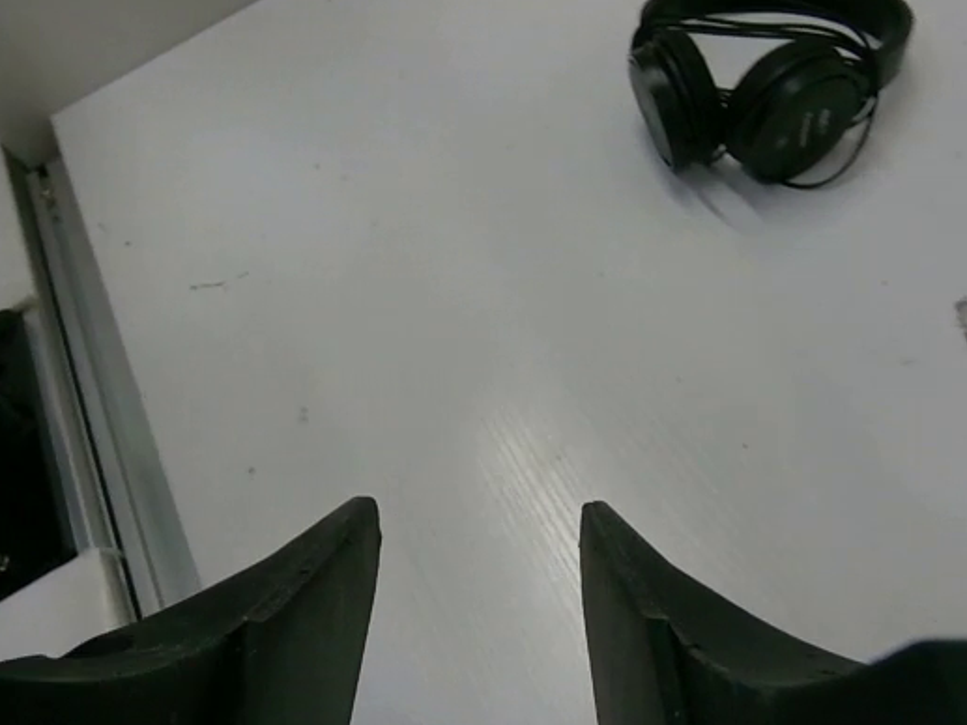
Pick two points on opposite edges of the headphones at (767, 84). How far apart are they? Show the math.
Real span ≈ 12.7 cm
Opposite edges: (633, 84), (885, 84)
Span in pixels = 885 - 633 = 252 px
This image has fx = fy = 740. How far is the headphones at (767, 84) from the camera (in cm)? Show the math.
Distance = focal length * real span / span in pixels = 740 * 12.7 / 252 = 37.3 cm
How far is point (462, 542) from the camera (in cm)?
34.8
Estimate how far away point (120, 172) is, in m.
0.53
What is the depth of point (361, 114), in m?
0.50
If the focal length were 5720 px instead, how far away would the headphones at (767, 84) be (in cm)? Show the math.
Distance = focal length * real span / span in pixels = 5720 * 12.7 / 252 = 288.3 cm
